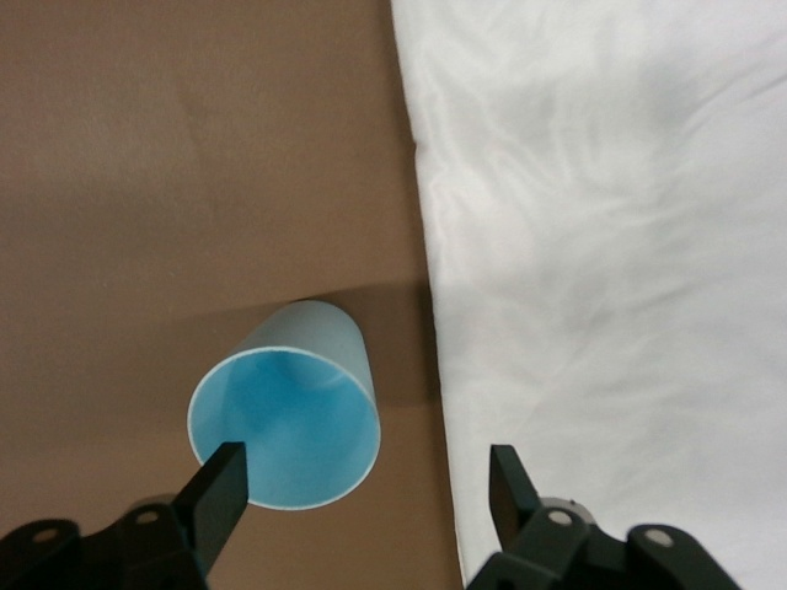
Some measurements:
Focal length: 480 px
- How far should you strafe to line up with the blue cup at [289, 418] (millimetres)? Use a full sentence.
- To line the gripper up with the blue cup at [289, 418], it needs to move 46 mm left.
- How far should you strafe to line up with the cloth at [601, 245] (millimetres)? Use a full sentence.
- To line the gripper up with the cloth at [601, 245], it needs to move 114 mm right.
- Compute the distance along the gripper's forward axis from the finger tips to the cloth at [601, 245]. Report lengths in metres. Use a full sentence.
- The approach depth from the fingertips to the cloth at [601, 245] is about 0.086 m.
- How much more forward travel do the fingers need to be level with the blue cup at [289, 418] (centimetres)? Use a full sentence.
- Along where the gripper points, the separation between its tips and the blue cup at [289, 418] is 8.5 cm.
